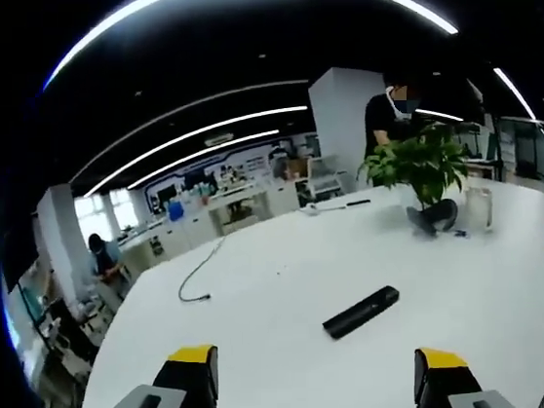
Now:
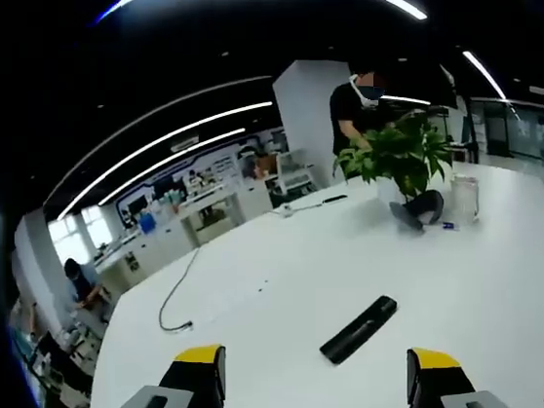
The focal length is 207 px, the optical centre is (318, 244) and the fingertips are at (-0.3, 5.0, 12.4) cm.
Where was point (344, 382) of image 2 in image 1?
[344, 358]
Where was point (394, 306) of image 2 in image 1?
[397, 295]
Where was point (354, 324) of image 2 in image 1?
[358, 306]
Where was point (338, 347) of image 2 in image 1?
[341, 324]
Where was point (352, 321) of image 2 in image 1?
[357, 303]
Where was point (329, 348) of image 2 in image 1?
[331, 324]
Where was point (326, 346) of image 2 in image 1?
[329, 322]
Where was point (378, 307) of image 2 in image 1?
[383, 294]
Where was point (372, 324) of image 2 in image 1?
[376, 308]
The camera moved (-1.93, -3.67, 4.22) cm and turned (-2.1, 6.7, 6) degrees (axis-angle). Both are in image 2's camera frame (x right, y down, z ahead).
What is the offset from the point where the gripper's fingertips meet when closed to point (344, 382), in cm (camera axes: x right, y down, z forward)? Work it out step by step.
In image 1: (344, 358)
Lens distortion: too large to triangulate
Depth by eye ≈ 23.8 cm
Right of the camera ≈ 3.6 cm
Down from the camera ≈ 18.9 cm
From the fingertips = (right, down, depth) - fingertips = (3.6, 18.9, 23.8) - (-0.3, 5.0, 12.4) = (3.9, 13.9, 11.4) cm
Between the fingers? no
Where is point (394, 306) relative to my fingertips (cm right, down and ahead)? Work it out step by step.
In image 1: (397, 295)
Lens distortion: small
Without the rotation = (397, 295) rotated by (2.1, -6.7, -6) degrees = (374, 278)
Shift in y = 278 - 306 = -28 px
Pixels from centre = 278 - 244 = 34 px
Depth = (focal length * move down - pixels from centre * move ahead) / shift = (207 * (-3.67) - 34 * 4.22) / (-28) = (-759.69 - 143.48) / (-28) = -903.17 / (-28) = 32.3 cm
Right of the camera ≈ 12.7 cm
Down from the camera ≈ 10.4 cm
From the fingertips = (right, down, depth) - fingertips = (12.7, 10.4, 32.3) - (-0.3, 5.0, 12.4) = (13.0, 5.4, 19.9) cm
Between the fingers? no
